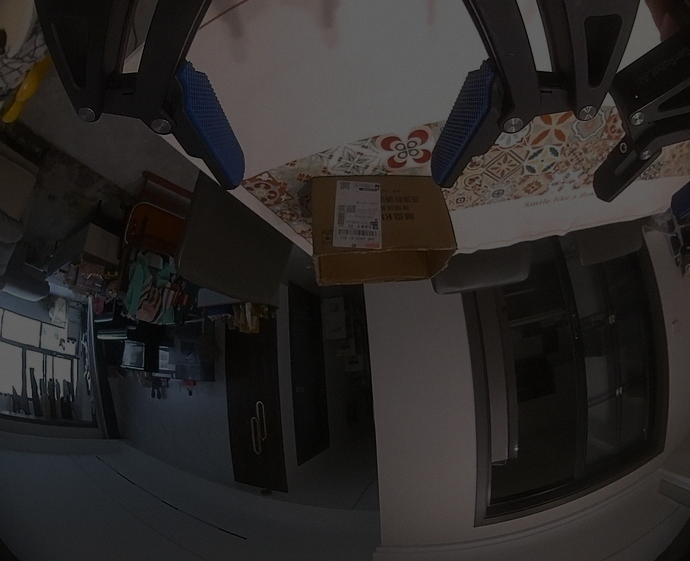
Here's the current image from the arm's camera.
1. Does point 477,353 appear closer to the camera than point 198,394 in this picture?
Yep.
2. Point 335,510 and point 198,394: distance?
6.5 feet.
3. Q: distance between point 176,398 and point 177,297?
8.1 feet.
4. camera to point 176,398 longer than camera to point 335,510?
Yep.
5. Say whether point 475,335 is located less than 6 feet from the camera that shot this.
Yep.
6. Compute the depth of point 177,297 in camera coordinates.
4.3 feet.
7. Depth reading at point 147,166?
4.0 feet.
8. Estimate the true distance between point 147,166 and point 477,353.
7.0 feet.
